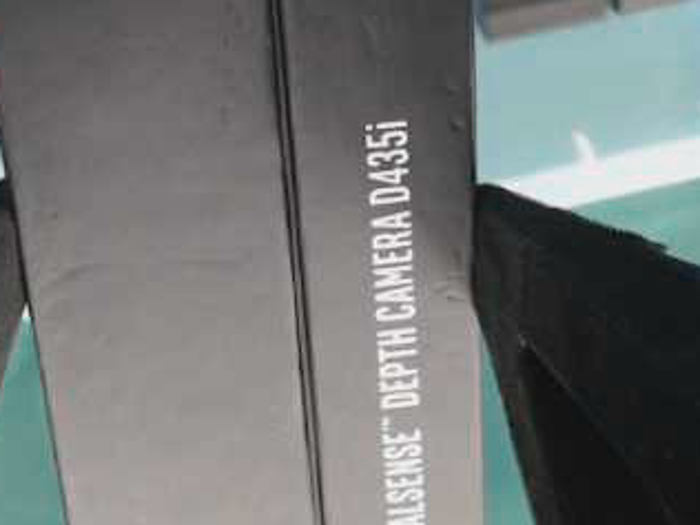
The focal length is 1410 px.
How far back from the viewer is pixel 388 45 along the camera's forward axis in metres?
0.15

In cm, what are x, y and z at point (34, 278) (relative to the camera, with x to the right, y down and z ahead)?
(-3.5, 0.2, 15.4)

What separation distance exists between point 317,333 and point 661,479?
0.203 ft

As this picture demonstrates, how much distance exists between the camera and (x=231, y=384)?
163 millimetres

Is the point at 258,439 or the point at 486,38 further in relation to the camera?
the point at 486,38

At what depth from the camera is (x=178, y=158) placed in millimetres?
150

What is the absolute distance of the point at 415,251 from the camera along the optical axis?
0.16 m

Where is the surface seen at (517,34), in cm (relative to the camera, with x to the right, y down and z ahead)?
(4.1, -5.7, 35.2)

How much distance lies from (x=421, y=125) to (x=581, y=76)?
205 mm

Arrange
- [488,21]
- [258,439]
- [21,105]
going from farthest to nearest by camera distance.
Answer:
[488,21]
[258,439]
[21,105]

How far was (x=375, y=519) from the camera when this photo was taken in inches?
6.81

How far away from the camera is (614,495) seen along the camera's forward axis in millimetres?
135

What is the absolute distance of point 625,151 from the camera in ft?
1.07

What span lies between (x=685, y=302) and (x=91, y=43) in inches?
2.54

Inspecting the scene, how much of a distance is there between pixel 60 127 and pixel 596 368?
0.06 metres

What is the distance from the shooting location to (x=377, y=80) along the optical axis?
149mm

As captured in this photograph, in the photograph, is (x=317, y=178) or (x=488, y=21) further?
(x=488, y=21)

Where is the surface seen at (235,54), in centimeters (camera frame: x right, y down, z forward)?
(-1.2, -2.2, 14.5)

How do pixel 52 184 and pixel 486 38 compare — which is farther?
pixel 486 38

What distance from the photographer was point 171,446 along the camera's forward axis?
16.6 cm

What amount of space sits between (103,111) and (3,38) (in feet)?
0.04

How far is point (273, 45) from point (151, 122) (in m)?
0.01

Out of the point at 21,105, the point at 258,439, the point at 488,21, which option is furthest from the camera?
the point at 488,21
